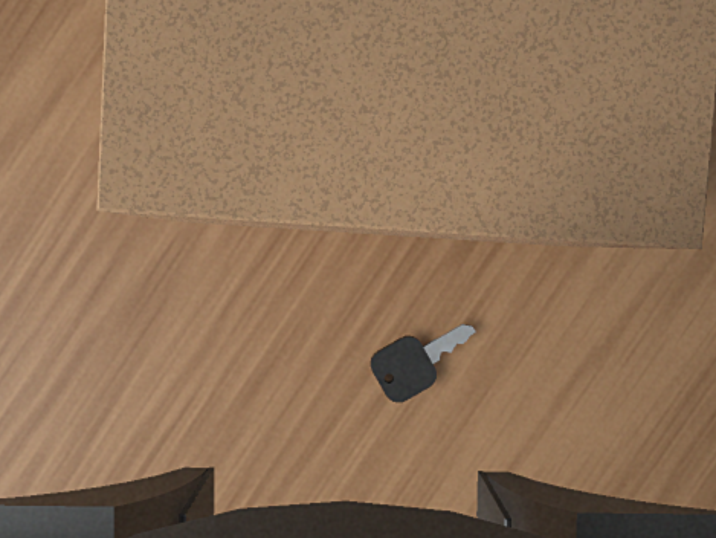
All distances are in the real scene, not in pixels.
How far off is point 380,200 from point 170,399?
142 mm

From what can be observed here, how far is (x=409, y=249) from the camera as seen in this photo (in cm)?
24.0

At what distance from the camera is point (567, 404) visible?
245 mm

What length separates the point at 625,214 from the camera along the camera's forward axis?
0.148m

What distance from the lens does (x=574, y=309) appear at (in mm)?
244

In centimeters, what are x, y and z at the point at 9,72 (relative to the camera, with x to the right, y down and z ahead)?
(-13.6, -7.6, 23.1)

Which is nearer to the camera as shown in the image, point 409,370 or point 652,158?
point 652,158

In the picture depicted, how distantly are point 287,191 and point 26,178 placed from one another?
0.144 m

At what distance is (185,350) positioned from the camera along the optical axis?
239mm

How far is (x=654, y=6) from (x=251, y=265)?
0.525 feet

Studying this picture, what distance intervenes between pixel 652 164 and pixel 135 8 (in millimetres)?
132

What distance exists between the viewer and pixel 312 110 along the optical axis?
0.474 ft

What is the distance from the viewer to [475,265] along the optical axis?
0.791 ft

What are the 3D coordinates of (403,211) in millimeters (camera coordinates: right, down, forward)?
(11, -14, 146)

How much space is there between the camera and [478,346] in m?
0.243

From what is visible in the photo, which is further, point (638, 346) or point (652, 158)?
point (638, 346)
